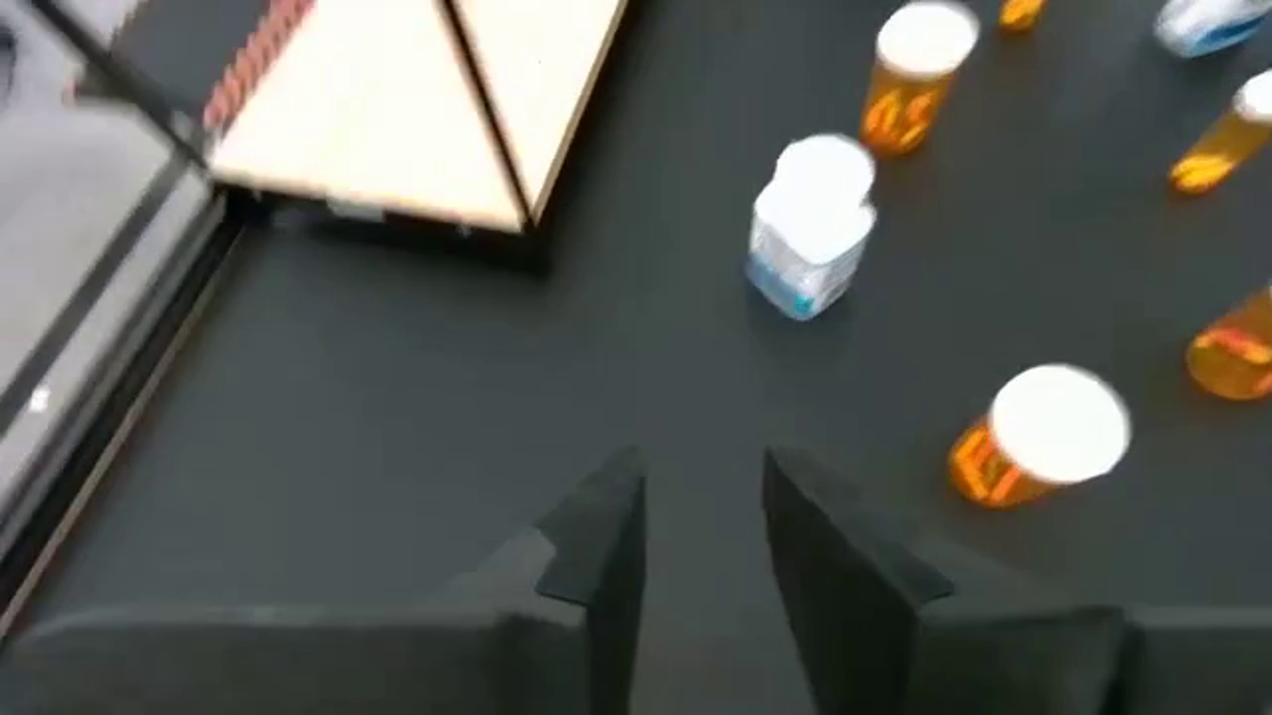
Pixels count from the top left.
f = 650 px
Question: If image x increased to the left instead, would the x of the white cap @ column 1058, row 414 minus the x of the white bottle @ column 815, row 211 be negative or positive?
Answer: negative

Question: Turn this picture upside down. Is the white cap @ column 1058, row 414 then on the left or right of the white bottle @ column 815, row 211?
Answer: left

